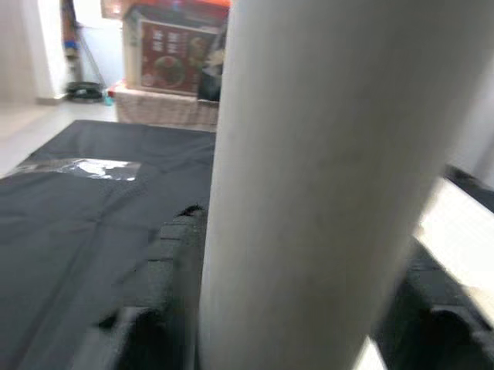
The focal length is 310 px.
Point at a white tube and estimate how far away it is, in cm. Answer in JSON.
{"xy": [347, 92], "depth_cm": 4.6}
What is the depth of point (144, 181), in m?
0.42
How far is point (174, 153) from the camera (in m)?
0.53
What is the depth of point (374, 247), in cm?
5.6
